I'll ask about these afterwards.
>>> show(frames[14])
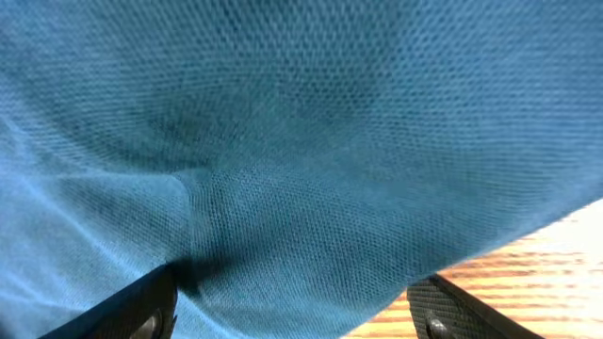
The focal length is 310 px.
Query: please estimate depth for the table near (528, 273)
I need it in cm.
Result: 9.0
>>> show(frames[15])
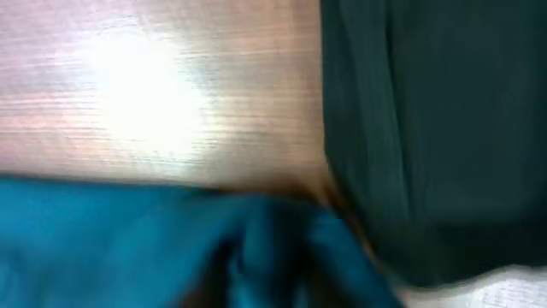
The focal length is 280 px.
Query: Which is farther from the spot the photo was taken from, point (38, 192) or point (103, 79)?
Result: point (38, 192)
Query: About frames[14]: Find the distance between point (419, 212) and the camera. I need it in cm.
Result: 8.0
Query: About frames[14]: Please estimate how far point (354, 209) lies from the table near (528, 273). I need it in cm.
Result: 5.7
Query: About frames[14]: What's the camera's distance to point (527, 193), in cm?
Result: 7.1
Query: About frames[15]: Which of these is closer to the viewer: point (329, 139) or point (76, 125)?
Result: point (329, 139)
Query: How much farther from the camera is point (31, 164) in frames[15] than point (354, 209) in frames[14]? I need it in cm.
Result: 8.1
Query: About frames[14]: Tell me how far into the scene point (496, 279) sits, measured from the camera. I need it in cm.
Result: 9.3
